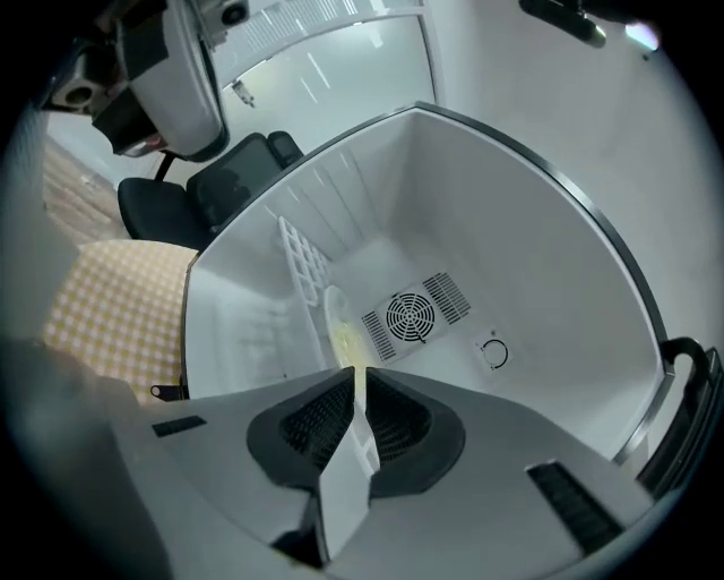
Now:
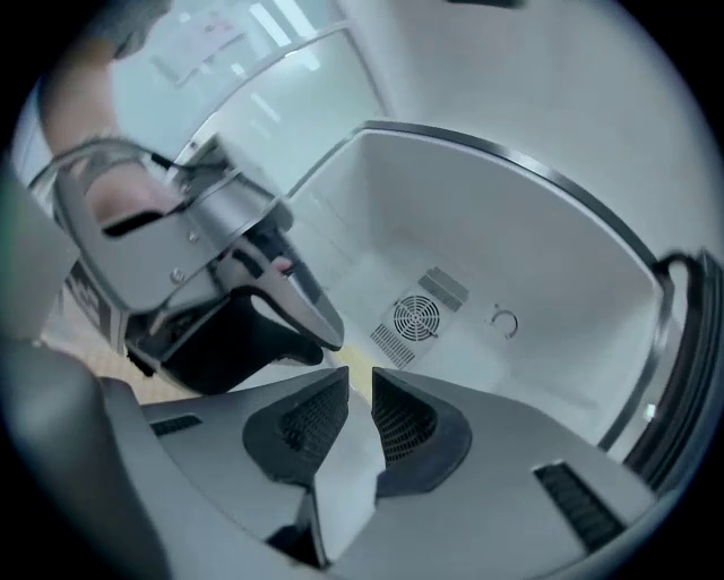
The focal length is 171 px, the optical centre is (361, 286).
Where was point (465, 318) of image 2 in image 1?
[458, 334]
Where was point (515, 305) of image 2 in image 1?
[510, 337]
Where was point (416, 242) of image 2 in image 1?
[434, 242]
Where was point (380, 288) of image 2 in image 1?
[383, 275]
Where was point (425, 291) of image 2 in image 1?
[427, 293]
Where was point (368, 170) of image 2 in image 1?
[408, 151]
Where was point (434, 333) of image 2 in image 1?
[423, 338]
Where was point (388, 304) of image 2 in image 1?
[387, 294]
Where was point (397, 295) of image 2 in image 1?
[398, 288]
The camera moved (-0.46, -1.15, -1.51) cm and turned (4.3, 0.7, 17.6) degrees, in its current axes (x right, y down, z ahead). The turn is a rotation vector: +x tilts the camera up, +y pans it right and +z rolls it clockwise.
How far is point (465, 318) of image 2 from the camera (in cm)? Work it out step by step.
In image 1: (458, 334)
Lens distortion: too large to triangulate
Depth ~ 26.2 cm
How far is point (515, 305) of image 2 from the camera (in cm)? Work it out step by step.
In image 1: (510, 337)
Lens distortion: too large to triangulate
Depth ~ 22.4 cm
